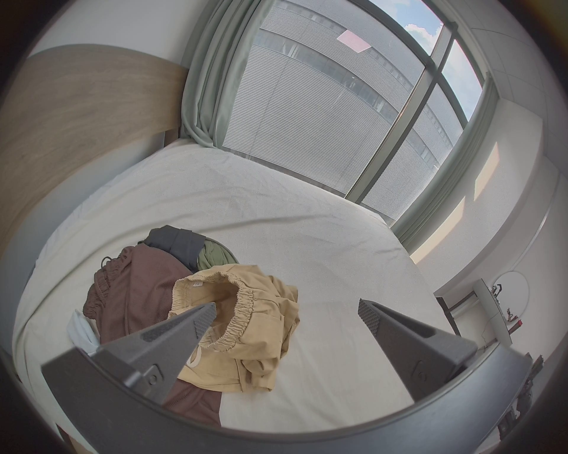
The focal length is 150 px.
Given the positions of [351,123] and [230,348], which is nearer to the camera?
[230,348]

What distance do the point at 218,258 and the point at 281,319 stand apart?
0.19m

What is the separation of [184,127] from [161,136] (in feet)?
0.57

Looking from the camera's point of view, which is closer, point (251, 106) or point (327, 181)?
point (251, 106)

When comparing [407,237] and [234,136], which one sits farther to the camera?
[407,237]

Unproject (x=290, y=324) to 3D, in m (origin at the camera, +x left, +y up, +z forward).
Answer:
(-0.016, -0.208, 0.294)

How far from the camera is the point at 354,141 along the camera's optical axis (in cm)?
115.2

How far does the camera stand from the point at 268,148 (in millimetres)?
1121

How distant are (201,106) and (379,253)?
1.40m

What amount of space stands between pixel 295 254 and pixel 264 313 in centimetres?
32.2

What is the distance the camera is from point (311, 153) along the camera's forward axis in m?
1.20

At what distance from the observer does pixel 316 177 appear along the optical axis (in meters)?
1.34

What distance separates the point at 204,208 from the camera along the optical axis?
0.49 m

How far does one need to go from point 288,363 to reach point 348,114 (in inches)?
58.82

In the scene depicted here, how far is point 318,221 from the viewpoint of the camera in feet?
2.55

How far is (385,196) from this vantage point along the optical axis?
1.42 m

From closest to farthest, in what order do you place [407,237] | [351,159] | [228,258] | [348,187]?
[228,258] → [351,159] → [348,187] → [407,237]

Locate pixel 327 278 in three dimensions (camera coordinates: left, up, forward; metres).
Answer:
(-0.148, -0.176, 0.498)

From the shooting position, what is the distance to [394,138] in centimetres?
105.1

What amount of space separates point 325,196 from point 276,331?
1050 millimetres

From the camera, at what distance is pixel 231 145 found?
1.06m

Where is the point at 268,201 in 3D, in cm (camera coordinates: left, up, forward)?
(7.0, 12.2, 71.4)

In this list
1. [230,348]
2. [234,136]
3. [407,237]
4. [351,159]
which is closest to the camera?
[230,348]
